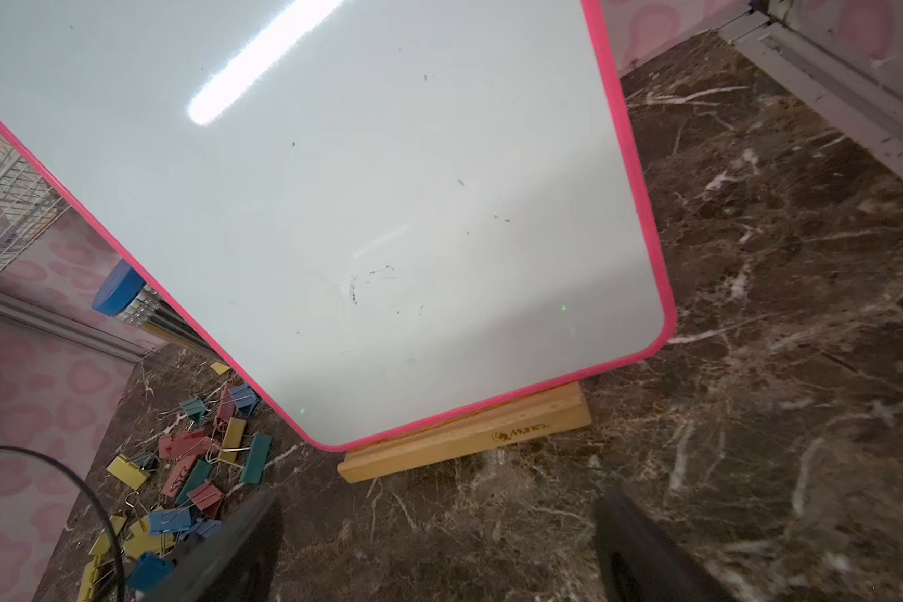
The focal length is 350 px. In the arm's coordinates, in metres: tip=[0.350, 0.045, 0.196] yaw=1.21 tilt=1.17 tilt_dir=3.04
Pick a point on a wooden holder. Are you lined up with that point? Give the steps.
Wooden holder: at (465, 432)
Going straight down, the gripper lands at: (580, 559)
Gap right in the image ≈ -0.046 m
Gap up in the image ≈ 0.064 m
Image right, in the arm's axes = (cos(yaw), sin(yaw)) = (cos(1.21), sin(1.21)) = (0.353, 0.936)
Image up, in the arm's axes = (-sin(yaw), cos(yaw)) = (-0.936, 0.353)
Move = gap right × image right + gap up × image up = -0.046 × (0.353, 0.936) + 0.064 × (-0.936, 0.353) = (-0.076, -0.020) m
Goal = tip + move = (0.350, 0.045) + (-0.076, -0.020) = (0.274, 0.025) m
Length of the move = √((-0.076)² + (-0.020)²) = 0.079 m
Lined up (within 0.02 m)? 0.079 ≥ 0.02, so no
